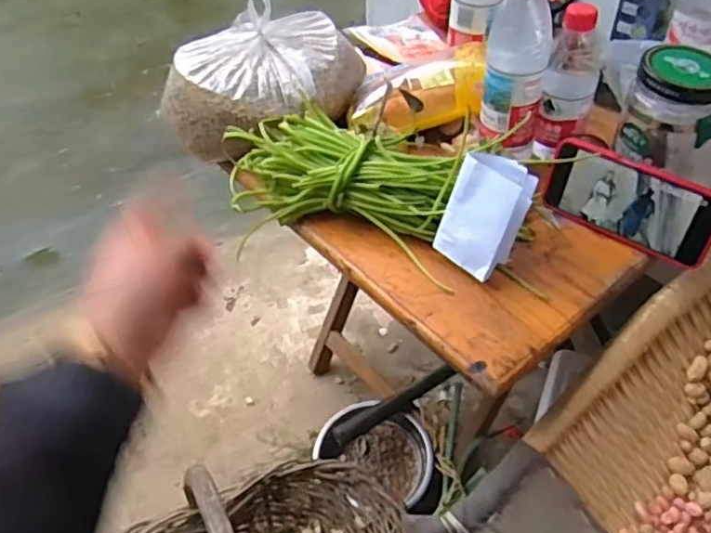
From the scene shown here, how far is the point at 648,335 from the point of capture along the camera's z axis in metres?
0.607

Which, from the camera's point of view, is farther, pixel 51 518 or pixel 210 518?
pixel 210 518

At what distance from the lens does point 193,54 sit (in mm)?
725

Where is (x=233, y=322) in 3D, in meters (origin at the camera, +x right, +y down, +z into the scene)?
(-0.241, 0.111, 1.269)

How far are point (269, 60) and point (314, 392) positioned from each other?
633 millimetres

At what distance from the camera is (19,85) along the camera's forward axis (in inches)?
84.63

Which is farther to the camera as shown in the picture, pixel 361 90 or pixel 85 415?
pixel 361 90

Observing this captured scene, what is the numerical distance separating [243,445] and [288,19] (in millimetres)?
684

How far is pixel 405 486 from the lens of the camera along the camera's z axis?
989 mm

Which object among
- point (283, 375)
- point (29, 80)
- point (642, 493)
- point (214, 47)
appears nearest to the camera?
point (642, 493)

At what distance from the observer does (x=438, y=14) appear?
0.941 m

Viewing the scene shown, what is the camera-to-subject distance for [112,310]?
0.345 m

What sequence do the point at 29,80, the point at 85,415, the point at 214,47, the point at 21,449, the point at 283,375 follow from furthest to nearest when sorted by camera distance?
the point at 29,80 → the point at 283,375 → the point at 214,47 → the point at 85,415 → the point at 21,449

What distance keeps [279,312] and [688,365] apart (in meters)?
0.819

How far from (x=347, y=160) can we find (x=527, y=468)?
1.104 feet

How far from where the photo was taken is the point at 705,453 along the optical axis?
0.596m

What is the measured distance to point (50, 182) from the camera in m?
1.724

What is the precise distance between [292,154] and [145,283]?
0.311 meters

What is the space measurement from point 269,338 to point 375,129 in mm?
638

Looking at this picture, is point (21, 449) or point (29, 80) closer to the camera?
point (21, 449)

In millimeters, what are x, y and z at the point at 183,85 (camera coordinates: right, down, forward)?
(-189, -200, 697)

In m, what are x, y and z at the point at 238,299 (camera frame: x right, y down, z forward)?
(-0.240, 0.067, 1.312)

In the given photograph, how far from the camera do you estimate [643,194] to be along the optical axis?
60.0cm
